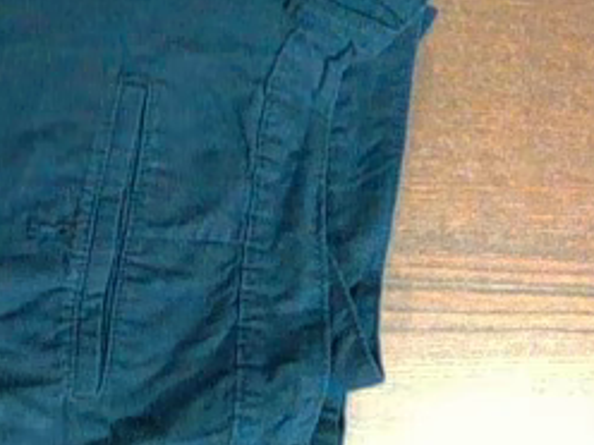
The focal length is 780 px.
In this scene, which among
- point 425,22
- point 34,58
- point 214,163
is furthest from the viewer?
point 425,22

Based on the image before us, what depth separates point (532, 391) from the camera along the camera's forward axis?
0.425 meters

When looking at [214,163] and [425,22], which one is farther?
[425,22]

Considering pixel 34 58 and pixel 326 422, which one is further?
pixel 326 422

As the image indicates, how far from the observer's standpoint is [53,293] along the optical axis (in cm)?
30.9

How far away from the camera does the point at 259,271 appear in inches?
13.62

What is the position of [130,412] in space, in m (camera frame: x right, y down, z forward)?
(-0.069, 0.079, 0.317)

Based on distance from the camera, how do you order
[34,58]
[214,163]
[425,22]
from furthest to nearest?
[425,22] → [214,163] → [34,58]

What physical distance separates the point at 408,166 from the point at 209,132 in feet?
0.375

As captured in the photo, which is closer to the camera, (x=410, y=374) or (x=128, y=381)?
(x=128, y=381)

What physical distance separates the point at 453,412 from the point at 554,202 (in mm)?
120

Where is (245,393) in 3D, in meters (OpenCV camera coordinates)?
(-0.023, 0.072, 0.332)

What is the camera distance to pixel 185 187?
1.094ft

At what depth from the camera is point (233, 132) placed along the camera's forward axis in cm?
34.1

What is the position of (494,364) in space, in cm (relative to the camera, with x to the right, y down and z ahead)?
(9.6, 7.2, 41.8)

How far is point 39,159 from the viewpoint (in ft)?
0.999

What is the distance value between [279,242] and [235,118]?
5.8cm

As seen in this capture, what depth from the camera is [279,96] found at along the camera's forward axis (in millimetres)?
348

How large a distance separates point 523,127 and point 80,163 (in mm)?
233

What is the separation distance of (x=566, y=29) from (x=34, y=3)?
0.281 m

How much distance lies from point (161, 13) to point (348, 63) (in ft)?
0.289

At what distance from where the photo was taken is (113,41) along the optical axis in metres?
0.306

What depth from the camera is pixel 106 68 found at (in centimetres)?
30.8
